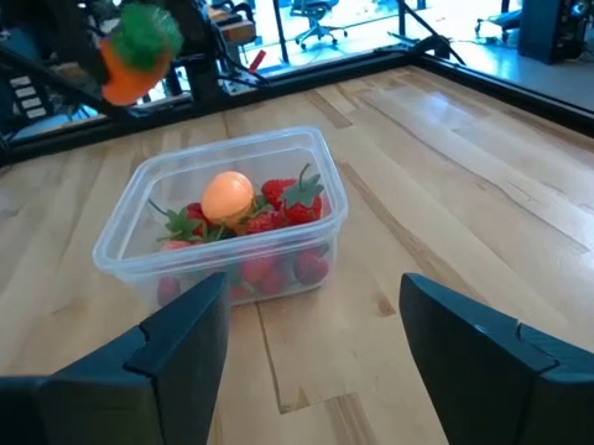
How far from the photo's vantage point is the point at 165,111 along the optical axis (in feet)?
2.26

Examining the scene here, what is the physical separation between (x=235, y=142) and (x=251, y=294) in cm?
15.4

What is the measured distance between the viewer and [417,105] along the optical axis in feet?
1.83

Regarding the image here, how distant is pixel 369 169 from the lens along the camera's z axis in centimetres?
43.0

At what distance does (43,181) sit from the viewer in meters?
0.57

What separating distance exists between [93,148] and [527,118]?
2.073 ft

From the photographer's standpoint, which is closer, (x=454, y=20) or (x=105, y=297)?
(x=105, y=297)

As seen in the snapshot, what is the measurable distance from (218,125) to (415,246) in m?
0.43

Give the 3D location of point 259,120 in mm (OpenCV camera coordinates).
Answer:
(-58, -157, 621)

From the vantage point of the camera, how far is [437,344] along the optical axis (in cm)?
8.8

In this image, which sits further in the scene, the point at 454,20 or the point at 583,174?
the point at 454,20

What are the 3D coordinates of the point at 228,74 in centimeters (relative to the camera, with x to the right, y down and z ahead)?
(-11.9, -25.6, 69.4)

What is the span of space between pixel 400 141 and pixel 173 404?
0.45 metres

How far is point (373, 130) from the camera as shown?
0.51 m

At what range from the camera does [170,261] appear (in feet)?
0.77

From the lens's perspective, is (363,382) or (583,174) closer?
(363,382)

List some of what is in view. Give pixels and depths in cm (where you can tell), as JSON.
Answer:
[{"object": "pink-orange round fruit", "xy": [228, 195], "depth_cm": 29.8}, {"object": "clear tupperware", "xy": [223, 235]}]

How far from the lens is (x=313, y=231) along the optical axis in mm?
236
